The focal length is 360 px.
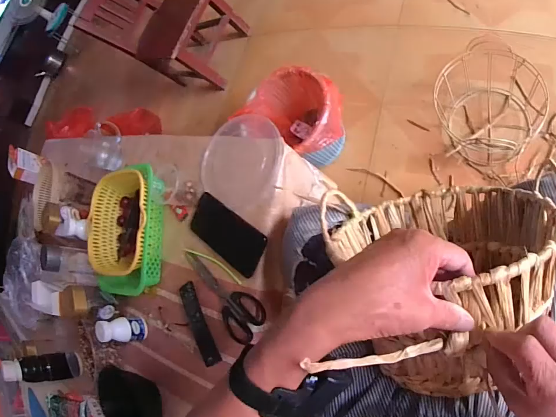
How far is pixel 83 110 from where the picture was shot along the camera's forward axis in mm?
1767

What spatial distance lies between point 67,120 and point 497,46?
2085 mm

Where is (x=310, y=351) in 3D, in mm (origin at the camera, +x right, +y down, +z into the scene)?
(18, 98, 233)

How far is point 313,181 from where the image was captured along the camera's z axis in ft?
2.081

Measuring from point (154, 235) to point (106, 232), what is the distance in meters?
0.162

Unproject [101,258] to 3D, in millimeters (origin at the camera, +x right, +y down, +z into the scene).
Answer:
(-381, 100, 689)

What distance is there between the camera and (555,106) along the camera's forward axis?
0.706 meters

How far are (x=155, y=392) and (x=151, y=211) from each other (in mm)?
366

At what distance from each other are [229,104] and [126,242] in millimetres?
697

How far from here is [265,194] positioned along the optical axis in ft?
1.897

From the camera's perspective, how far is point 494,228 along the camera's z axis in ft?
1.414

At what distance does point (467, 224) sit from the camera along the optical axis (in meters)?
0.463

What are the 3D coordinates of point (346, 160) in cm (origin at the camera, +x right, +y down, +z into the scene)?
(18.9, -13.4, 97.7)

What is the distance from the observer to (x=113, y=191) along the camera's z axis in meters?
0.733

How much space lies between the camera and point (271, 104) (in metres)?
0.929

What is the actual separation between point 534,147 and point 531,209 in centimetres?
49.5

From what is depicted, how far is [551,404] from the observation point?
171 millimetres
